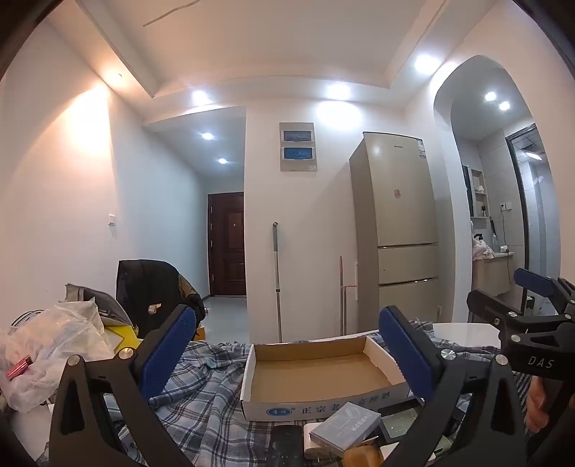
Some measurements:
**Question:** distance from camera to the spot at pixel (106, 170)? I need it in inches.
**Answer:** 55.1 in, roughly.

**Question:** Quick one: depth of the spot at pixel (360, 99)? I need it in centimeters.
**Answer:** About 184.9 cm from the camera.

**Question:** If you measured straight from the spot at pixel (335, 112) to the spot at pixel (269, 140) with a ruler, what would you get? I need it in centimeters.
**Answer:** About 73.1 cm, straight-line.

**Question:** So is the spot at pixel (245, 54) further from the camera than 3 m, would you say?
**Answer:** no

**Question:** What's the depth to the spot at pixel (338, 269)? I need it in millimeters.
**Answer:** The spot at pixel (338, 269) sits about 1800 mm away.

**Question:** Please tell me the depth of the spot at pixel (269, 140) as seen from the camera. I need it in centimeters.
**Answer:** I'd say 186.0 cm.

